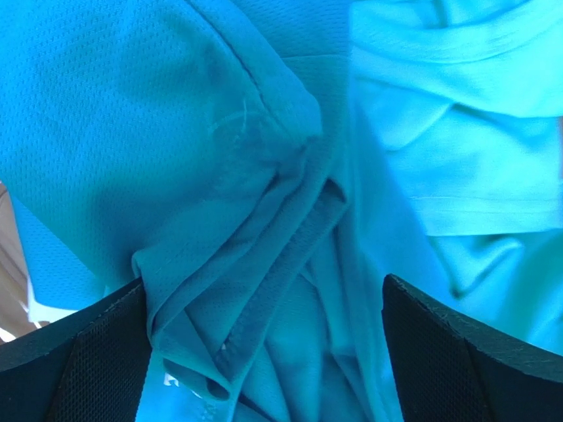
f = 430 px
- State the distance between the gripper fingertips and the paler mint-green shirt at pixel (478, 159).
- 14.3cm
